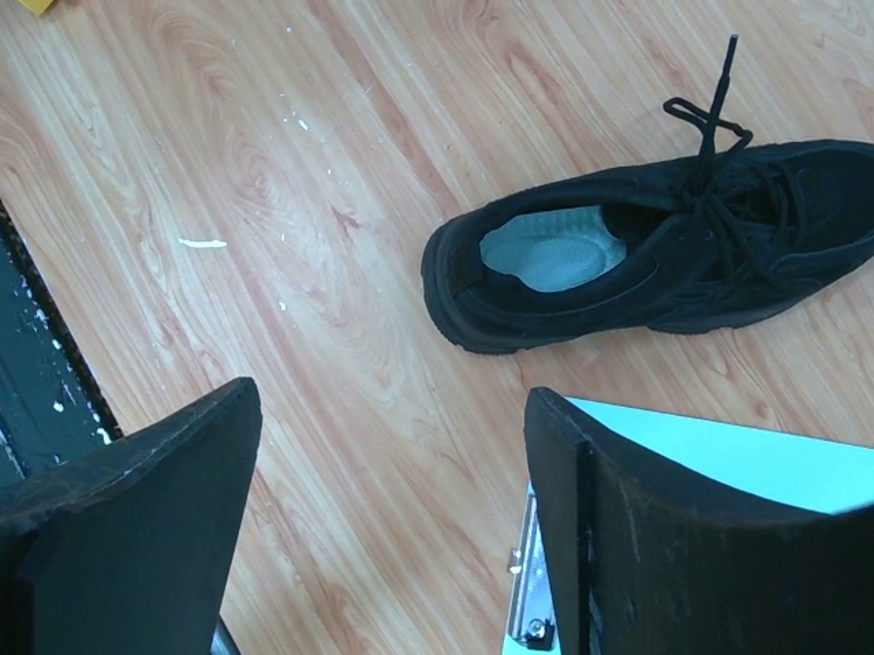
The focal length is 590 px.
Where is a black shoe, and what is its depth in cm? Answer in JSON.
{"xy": [682, 246], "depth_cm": 28.3}
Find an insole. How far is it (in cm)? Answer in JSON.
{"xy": [553, 249], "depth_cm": 34.0}
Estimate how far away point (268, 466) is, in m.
0.39
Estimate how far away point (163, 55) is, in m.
0.41
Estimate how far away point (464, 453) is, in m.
0.38
